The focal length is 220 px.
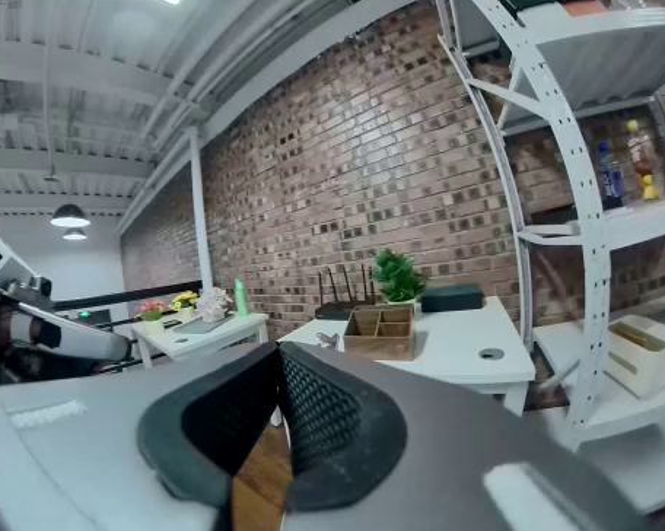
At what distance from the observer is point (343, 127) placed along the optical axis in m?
1.085

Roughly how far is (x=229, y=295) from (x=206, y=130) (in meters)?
1.672

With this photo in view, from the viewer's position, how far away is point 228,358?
0.090 metres

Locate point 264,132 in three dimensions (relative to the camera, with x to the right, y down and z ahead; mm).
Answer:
(-461, -963, 1350)

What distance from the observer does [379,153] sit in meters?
1.029

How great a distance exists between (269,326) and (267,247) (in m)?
0.580

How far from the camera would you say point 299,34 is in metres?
1.109

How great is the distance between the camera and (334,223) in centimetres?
121.4

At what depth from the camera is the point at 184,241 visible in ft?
6.833

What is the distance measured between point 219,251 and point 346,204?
4.105 ft

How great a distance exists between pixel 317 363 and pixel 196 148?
2.261m

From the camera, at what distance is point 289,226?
1362 mm

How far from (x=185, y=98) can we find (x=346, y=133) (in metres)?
1.451

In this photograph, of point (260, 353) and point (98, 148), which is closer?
point (260, 353)

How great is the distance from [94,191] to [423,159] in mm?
5505

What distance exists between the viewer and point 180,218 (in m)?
2.099

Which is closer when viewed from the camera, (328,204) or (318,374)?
(318,374)

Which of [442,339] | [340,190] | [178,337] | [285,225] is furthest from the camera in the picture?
[285,225]

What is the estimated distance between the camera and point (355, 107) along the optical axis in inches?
40.57

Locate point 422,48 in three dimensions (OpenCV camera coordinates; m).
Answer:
(0.520, -1.049, 0.793)

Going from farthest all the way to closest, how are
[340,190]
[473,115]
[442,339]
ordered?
[340,190] → [473,115] → [442,339]

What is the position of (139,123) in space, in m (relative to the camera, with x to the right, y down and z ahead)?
(-2.183, -1.631, 1.586)

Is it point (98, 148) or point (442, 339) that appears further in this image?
point (98, 148)
